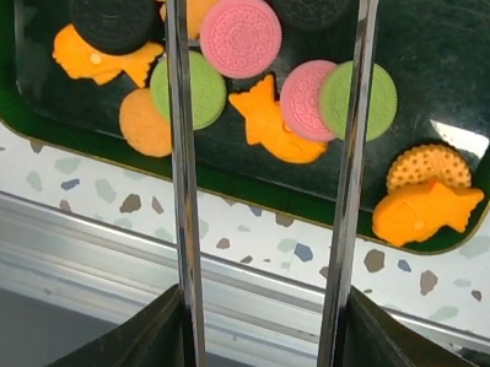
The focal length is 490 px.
1. Of the two upright gridlines in a rule-of-thirds overlay, which one, left or right, is closer to the tray near column 486, row 15?
(a) right
(b) left
a
2. If the robot kept only the left half of the image, would the orange cookie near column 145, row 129 still be visible?
(a) yes
(b) no
a
3. Pushing the orange cookie rightward: does that bring it nearer the image centre?
(a) yes
(b) no
a
